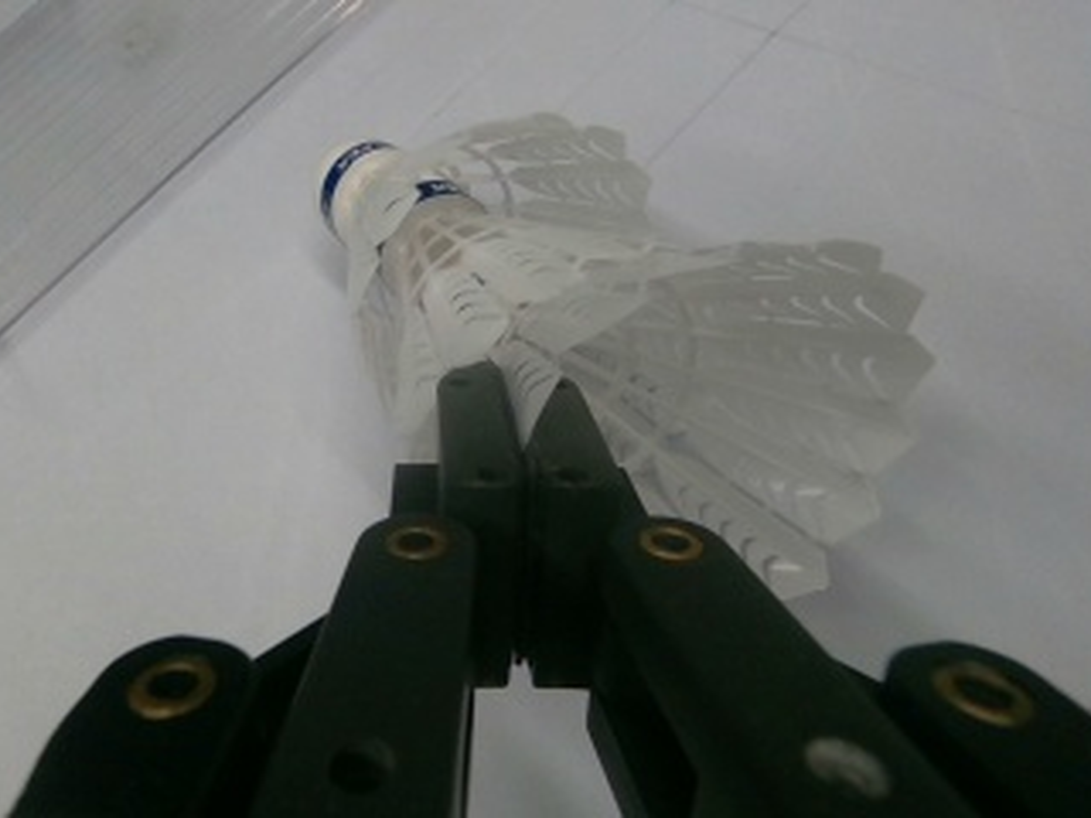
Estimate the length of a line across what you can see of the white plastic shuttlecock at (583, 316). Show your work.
Actual size ≈ 12.4 cm
Edge pixels: (326, 210), (903, 449)
Apparent size = √((903 − 326)² + (449 − 210)²) = 625 px
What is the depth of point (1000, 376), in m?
0.13
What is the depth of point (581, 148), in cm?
13.2
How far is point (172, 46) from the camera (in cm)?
26.0
